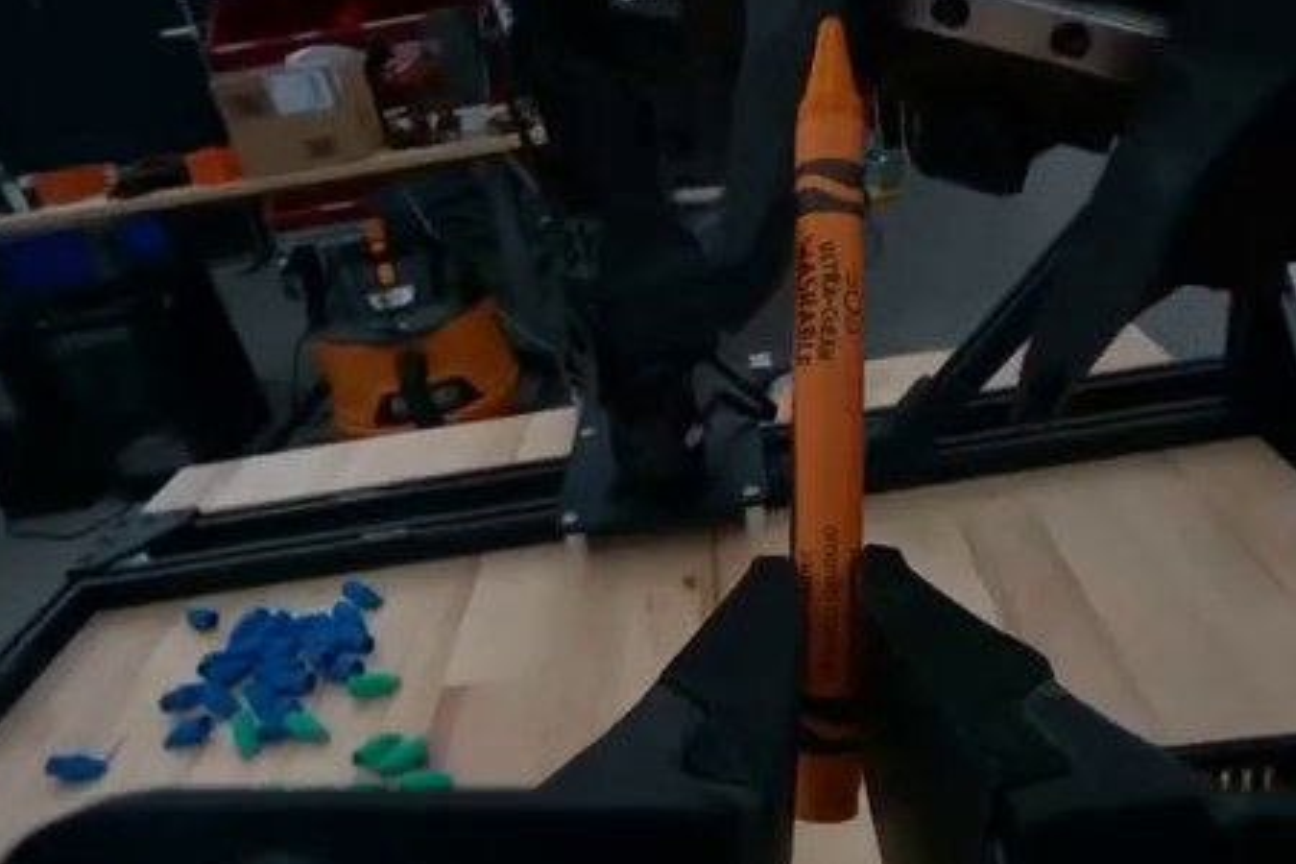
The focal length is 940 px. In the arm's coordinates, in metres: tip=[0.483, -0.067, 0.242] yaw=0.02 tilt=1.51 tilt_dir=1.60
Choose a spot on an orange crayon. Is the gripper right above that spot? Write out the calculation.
Orange crayon: at (825, 410)
Where the gripper would land: (841, 606)
Gap right in the picture ≈ 0.001 m
Gap up in the picture ≈ 0.007 m
Picture right, in the arm's axes = (cos(yaw), sin(yaw)) = (cos(0.02), sin(0.02)) = (1.000, 0.020)
Picture up, in the arm's axes = (-sin(yaw), cos(yaw)) = (-0.020, 1.000)
Move = gap right × picture right + gap up × picture up = 0.001 × (1.000, 0.020) + 0.007 × (-0.020, 1.000) = (0.001, 0.007) m
New position = tip + move = (0.483, -0.067) + (0.001, 0.007) = (0.484, -0.060) m
Length of the move = √(0.001² + 0.007²) = 0.007 m
Lined up (within 0.02 m)? 0.007 < 0.02, so yes
